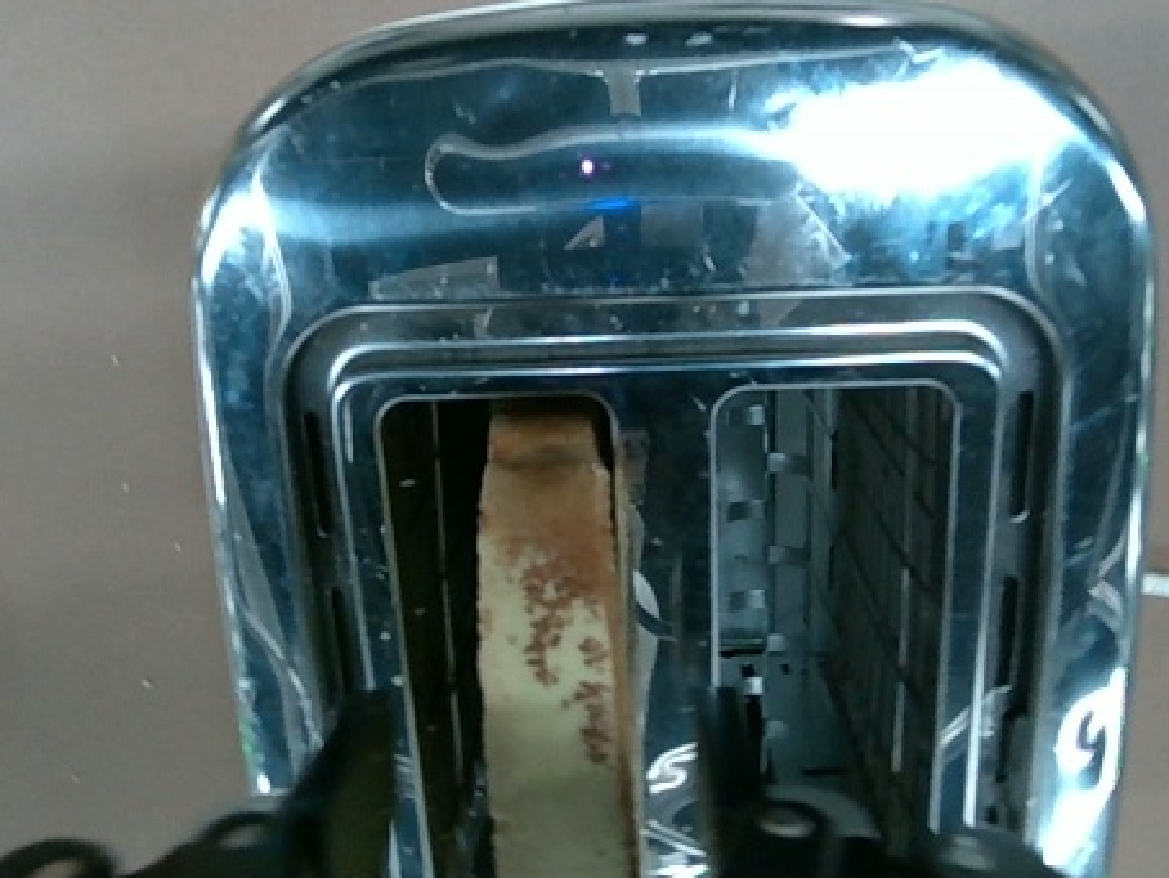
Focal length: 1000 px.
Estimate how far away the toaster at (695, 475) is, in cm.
15.8
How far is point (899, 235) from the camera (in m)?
0.14
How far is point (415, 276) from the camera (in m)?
0.15
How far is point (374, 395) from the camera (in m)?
0.15
